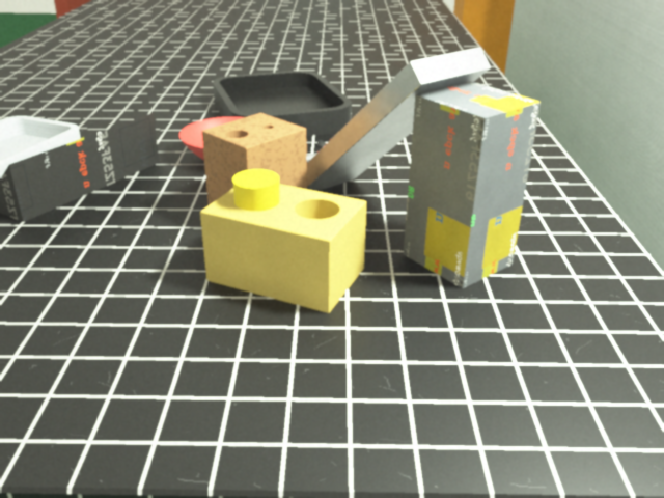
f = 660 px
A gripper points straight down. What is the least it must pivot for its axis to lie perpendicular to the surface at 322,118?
90°
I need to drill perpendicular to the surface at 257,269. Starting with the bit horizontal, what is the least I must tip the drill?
0°
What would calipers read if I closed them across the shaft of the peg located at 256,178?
0.030 meters
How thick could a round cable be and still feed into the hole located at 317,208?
0.030 meters
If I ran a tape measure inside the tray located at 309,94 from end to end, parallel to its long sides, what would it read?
0.150 meters
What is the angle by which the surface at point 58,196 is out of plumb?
0°
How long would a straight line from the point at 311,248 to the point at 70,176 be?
0.261 meters
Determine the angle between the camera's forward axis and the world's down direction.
60°
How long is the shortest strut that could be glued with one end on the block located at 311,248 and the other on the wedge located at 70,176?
0.171 meters
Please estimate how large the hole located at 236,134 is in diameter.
0.018 meters
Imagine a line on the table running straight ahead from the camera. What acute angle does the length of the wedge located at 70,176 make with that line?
32°
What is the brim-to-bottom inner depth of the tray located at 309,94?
0.018 meters
